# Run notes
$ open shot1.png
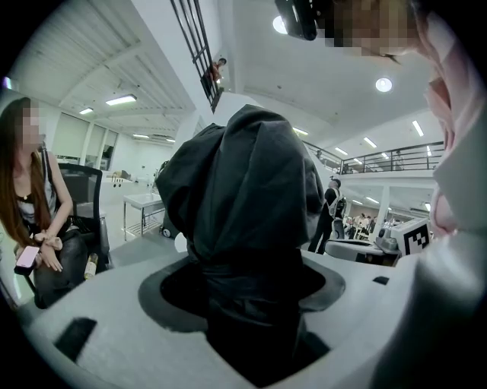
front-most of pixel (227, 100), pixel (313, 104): Pixel (227, 100)
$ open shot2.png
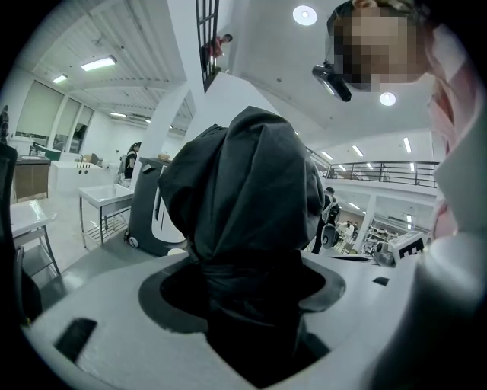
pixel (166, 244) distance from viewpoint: 1.0 m
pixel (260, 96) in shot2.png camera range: 2.3 m
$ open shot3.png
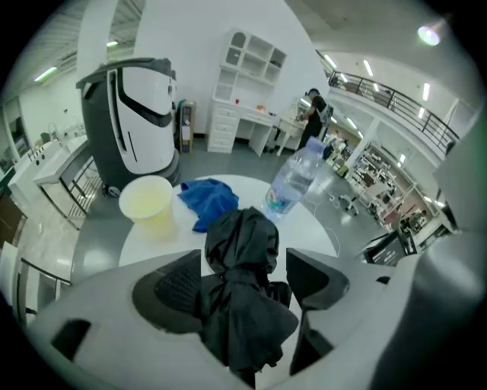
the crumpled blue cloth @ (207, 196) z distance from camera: 0.2 m
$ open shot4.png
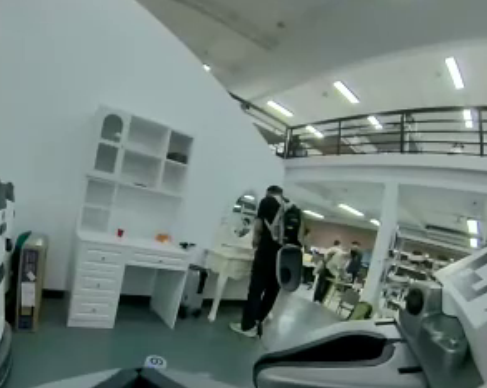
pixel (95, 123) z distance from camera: 1.9 m
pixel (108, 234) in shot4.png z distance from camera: 1.9 m
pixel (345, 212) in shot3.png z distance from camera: 1.7 m
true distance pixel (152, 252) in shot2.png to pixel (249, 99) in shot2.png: 3.4 m
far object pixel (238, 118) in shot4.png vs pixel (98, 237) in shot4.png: Pixel (238, 118) in shot4.png
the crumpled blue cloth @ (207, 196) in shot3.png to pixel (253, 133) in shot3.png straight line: 2.3 m
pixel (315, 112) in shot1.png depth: 4.2 m
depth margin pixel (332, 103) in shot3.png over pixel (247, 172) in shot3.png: 1.7 m
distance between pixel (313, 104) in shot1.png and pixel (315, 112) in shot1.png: 0.4 m
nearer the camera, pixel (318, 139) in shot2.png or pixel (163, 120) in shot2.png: Pixel (163, 120) in shot2.png
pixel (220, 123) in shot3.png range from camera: 1.4 m
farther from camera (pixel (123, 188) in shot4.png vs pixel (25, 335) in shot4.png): Pixel (123, 188) in shot4.png
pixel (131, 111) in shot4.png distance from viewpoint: 2.3 m
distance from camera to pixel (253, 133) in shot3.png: 2.2 m
